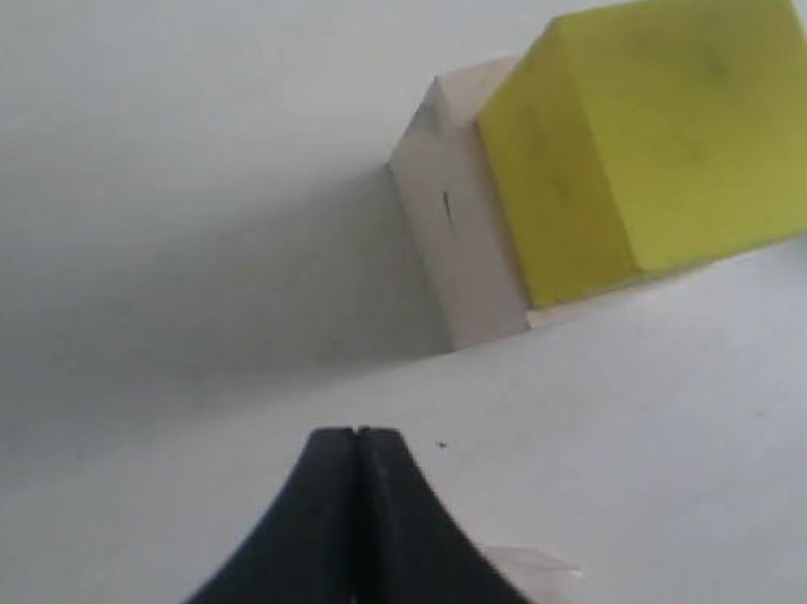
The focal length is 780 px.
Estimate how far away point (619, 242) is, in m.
0.172
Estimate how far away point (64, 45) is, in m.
0.301
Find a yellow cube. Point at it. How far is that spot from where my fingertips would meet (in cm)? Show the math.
Where the fingertips would meet: at (365, 486), depth ≈ 12.0 cm
Yellow cube: at (662, 136), depth ≈ 17.3 cm
Ahead = object depth - fingertip depth = 17.3 - 12.0 = 5.3 cm
Right of the fingertips ≈ 6.6 cm
Down from the fingertips ≈ -6.3 cm
Distance = √(ahead² + right² + down²) = √(5.3² + 6.6² + (-6.3)²) = 10.6 cm
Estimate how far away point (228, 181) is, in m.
0.300
